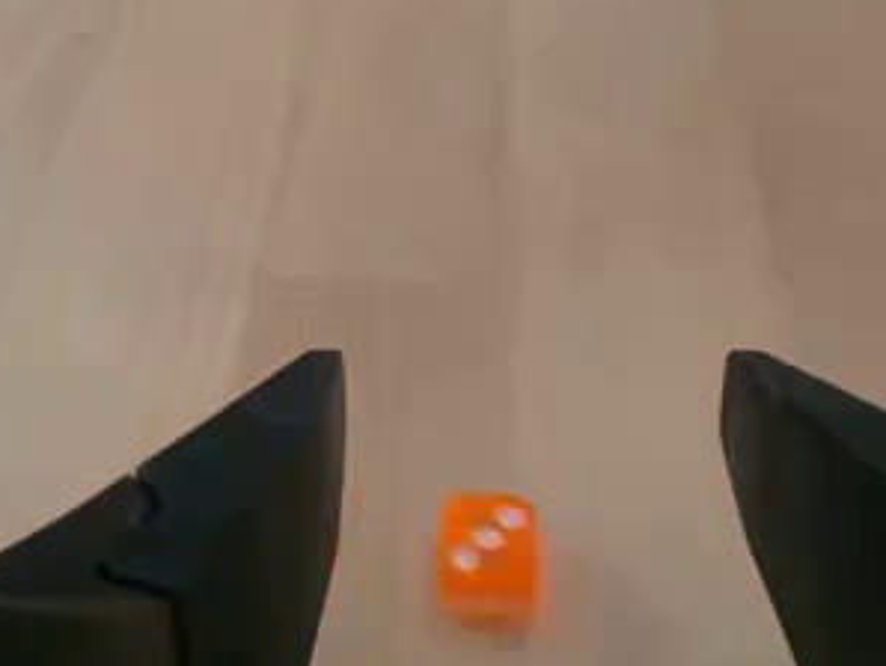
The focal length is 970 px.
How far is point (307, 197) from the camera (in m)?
0.189
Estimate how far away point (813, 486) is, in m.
0.085
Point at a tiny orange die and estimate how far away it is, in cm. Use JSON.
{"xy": [489, 551], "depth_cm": 13.9}
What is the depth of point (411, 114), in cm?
20.1
